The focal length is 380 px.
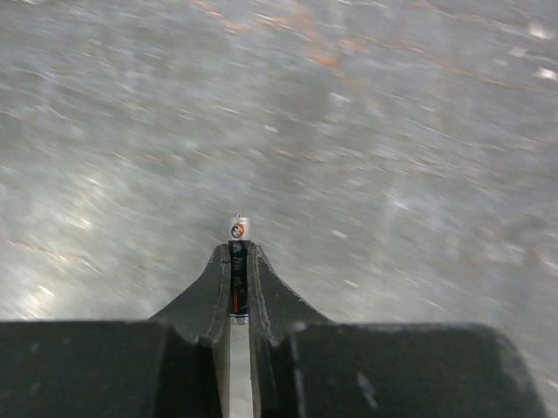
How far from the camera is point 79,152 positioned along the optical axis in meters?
0.160

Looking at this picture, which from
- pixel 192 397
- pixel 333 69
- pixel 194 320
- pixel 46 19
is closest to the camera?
pixel 192 397

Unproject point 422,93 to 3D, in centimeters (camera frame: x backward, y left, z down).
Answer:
(-20.7, -7.6, -6.1)

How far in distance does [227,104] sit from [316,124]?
4.6cm

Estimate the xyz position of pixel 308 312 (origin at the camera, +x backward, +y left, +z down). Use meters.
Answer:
(-0.083, -0.006, 0.022)

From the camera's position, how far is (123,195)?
165 millimetres

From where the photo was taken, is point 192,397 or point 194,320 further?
point 194,320

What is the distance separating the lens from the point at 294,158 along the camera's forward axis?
0.615ft

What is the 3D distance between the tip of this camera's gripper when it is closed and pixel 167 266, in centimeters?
4.4

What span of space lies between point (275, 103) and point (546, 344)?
0.678 feet

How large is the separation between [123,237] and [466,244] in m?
0.179

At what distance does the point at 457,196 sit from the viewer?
21.3 cm

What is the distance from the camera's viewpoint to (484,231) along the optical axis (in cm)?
21.8

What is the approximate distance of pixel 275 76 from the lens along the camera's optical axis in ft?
0.606

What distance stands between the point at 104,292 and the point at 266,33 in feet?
0.475

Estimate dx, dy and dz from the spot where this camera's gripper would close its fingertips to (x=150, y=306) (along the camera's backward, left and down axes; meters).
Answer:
(-0.020, 0.044, 0.027)

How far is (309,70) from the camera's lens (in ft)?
0.622

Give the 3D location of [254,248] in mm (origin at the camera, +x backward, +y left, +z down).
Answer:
(-137, 9, 14)

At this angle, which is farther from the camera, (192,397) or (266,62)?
(266,62)

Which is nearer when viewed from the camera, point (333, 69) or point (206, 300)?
point (206, 300)

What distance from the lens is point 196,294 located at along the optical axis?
9.2cm

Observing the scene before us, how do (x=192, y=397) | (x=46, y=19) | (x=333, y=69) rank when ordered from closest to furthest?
1. (x=192, y=397)
2. (x=46, y=19)
3. (x=333, y=69)

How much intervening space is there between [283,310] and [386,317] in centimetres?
13.5

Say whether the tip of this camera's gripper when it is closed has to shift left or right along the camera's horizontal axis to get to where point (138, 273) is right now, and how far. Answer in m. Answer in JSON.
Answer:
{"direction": "left", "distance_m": 0.049}

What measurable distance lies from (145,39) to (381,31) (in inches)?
4.71

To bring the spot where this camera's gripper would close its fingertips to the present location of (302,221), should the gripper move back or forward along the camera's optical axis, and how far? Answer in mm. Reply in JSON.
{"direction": "forward", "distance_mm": 40}

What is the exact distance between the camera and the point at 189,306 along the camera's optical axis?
83 millimetres
